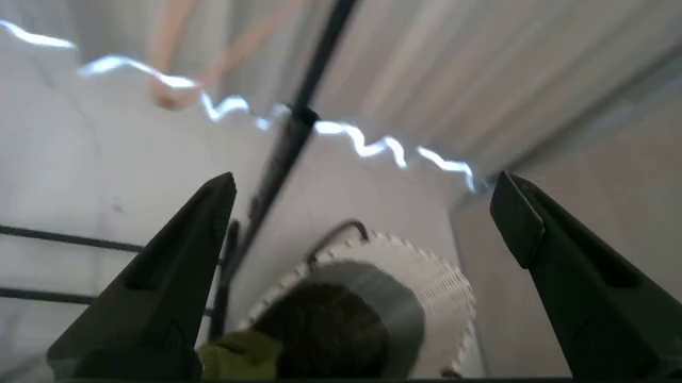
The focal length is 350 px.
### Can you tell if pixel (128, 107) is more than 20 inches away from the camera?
yes

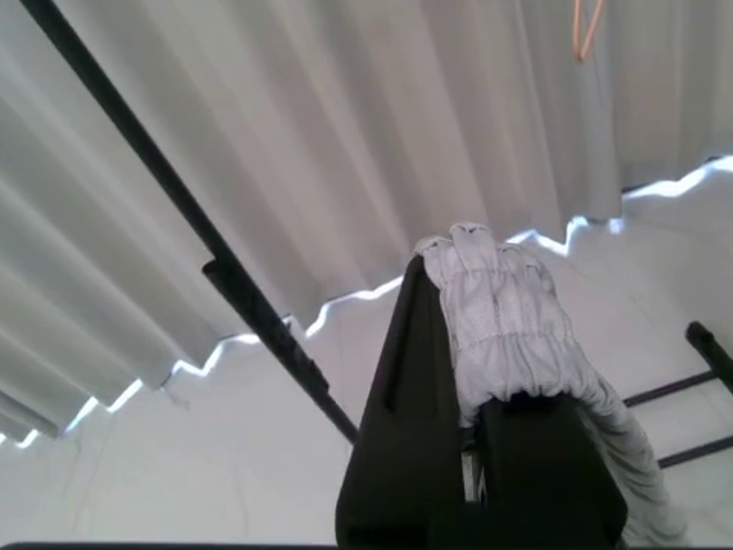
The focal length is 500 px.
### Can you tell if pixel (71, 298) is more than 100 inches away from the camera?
no

